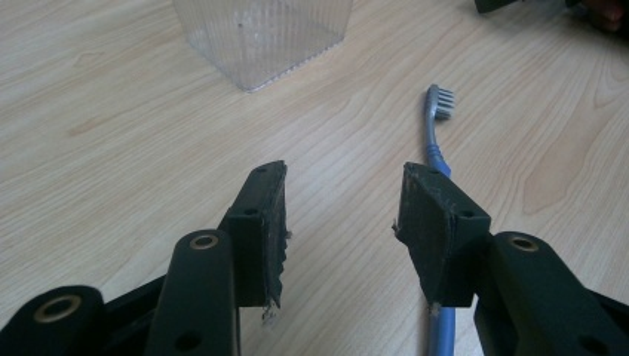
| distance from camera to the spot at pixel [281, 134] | 20 centimetres |
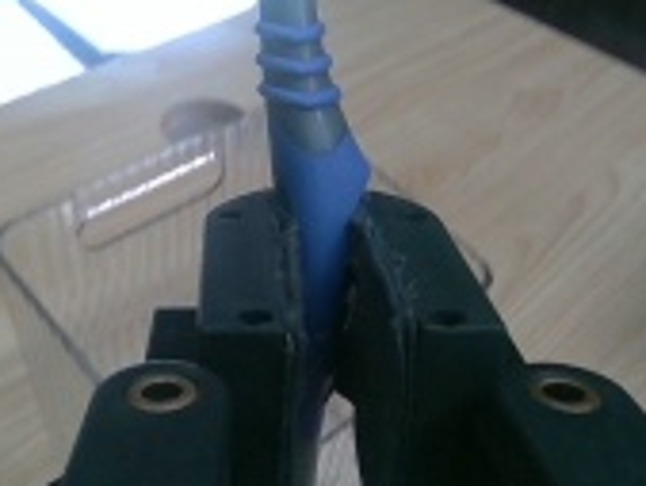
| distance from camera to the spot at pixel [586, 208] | 44 centimetres |
